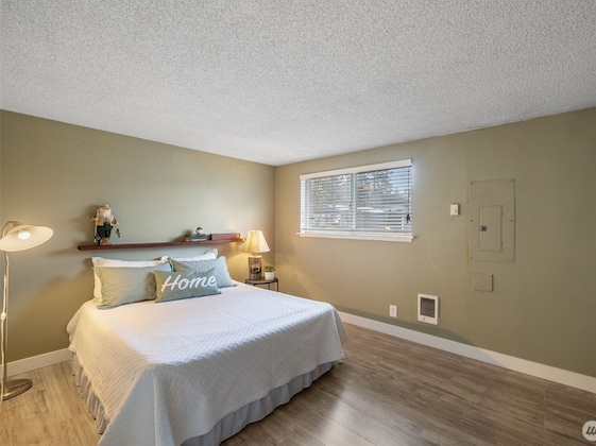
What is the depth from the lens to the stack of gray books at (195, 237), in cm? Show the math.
Edges: (184, 237), (208, 237)
Actual span parallel to the image plane ≈ 32.0 cm
Apparent span = 208 - 184 = 24 px
Focal length ≈ 280 px
Distance = focal length · actual span / apparent span = 280 · 32.0 / 24 = 373.3 cm
